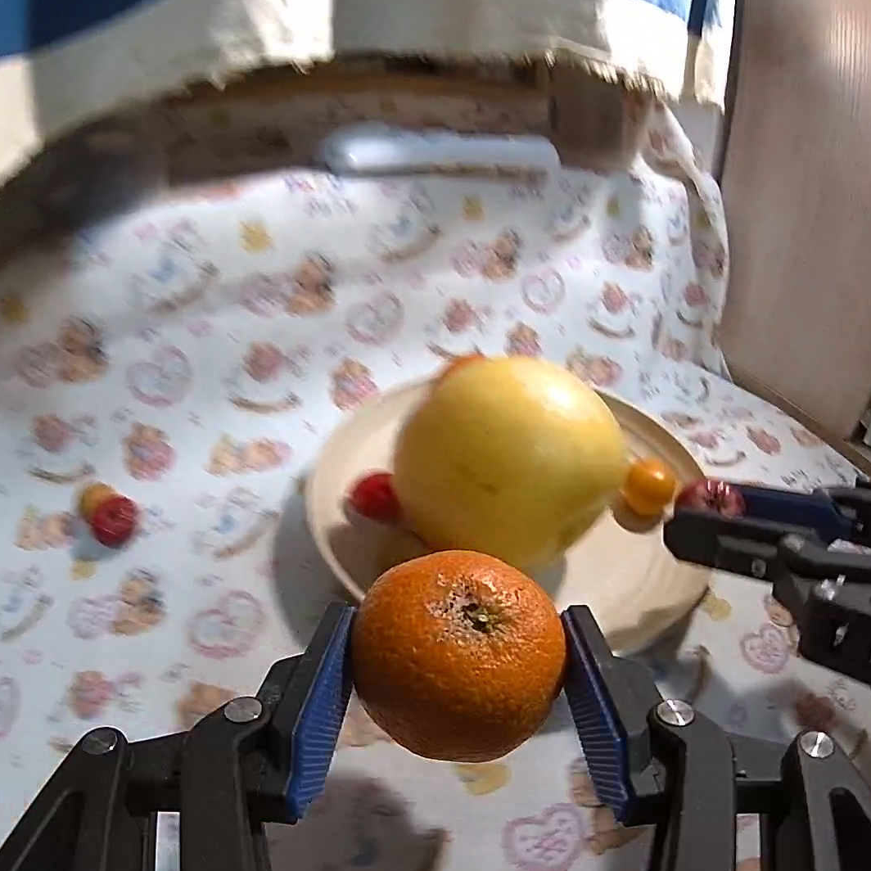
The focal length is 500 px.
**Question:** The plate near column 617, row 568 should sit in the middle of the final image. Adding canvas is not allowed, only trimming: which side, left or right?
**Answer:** Left.

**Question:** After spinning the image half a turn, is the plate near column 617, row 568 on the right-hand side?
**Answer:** No.

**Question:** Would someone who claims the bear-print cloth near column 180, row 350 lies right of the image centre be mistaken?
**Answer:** Yes.

